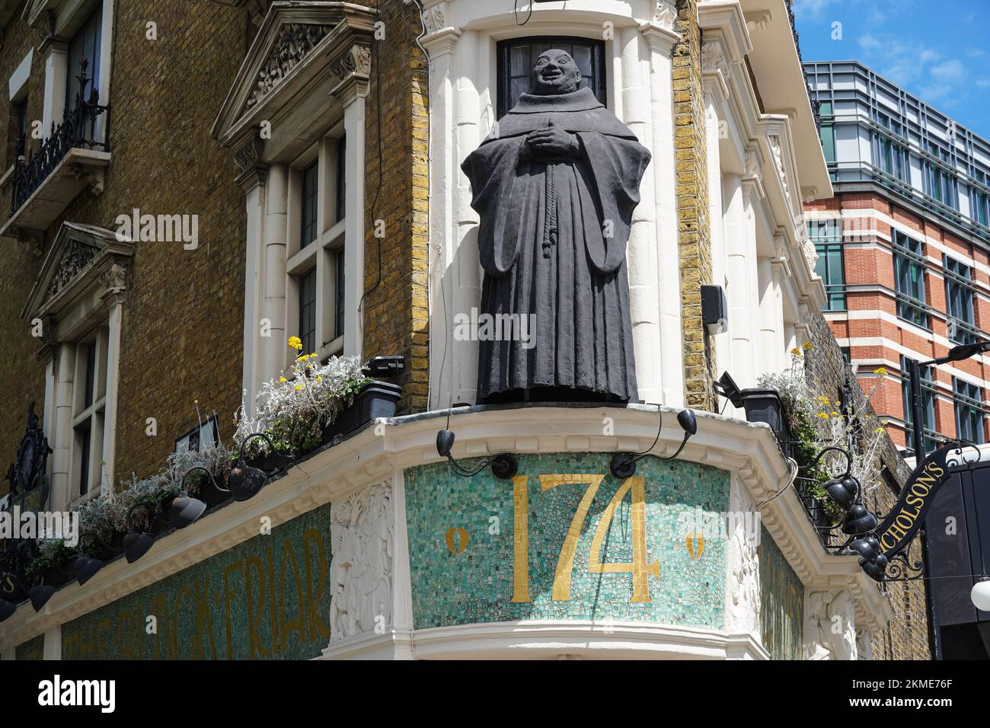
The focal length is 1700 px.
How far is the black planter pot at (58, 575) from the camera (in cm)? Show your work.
Edge pixels: (42, 580), (73, 572)
True size ≈ 36.0 cm
Apparent size = sqrt((73 - 42)^2 + (580 - 572)^2) = 32 px
Distance from the camera = focal length * true size / apparent size = 1700 * 36.0 / 32 = 1912.5 cm
